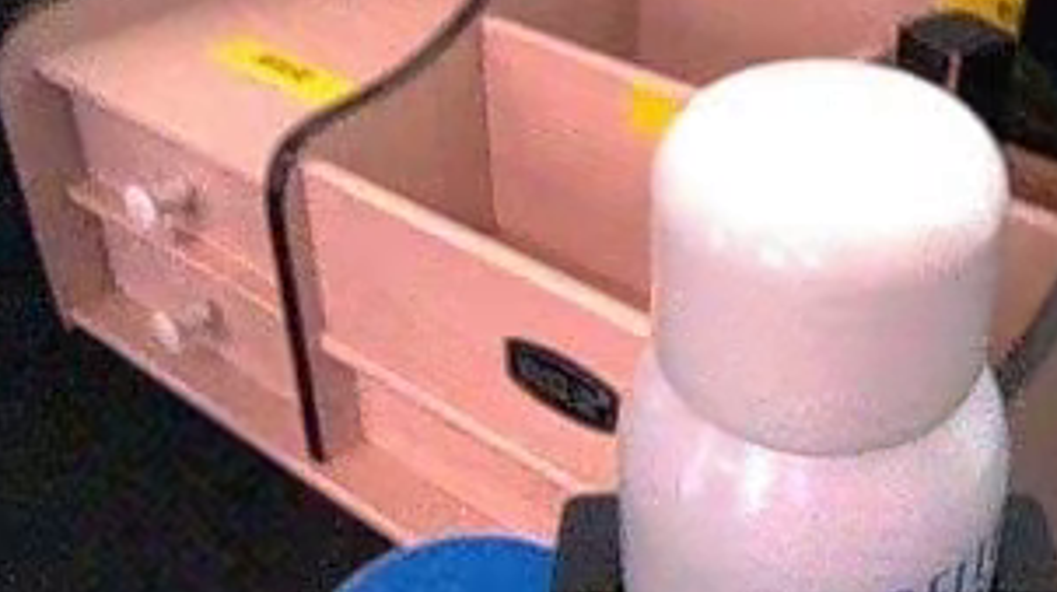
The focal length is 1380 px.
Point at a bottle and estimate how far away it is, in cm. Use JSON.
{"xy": [810, 418], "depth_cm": 12.2}
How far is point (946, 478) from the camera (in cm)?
12.8
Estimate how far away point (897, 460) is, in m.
0.126
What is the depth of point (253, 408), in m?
0.358
